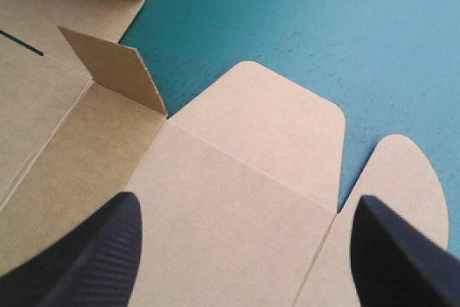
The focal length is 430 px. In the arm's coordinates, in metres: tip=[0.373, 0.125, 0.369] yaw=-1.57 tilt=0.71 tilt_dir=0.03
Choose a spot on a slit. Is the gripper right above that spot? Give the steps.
Slit: pixel (37, 52)
Going straight down, the gripper lands at: (247, 254)
Gap right in the picture ≈ -0.228 m
Gap up in the picture ≈ 0.200 m
Picture right, in the arm's axes = (cos(yaw), sin(yaw)) = (cos(-1.57), sin(-1.57)) = (0.001, -1.000)
Picture up, in the arm's axes = (-sin(yaw), cos(yaw)) = (1.000, 0.001)
Move = gap right × picture right + gap up × picture up = -0.228 × (0.001, -1.000) + 0.200 × (1.000, 0.001) = (0.200, 0.228) m
New position = tip + move = (0.373, 0.125) + (0.200, 0.228) = (0.573, 0.353) m
Distance to move = √(0.200² + 0.228²) = 0.303 m
Lined up (within 0.02 m)? 0.303 ≥ 0.02, so no
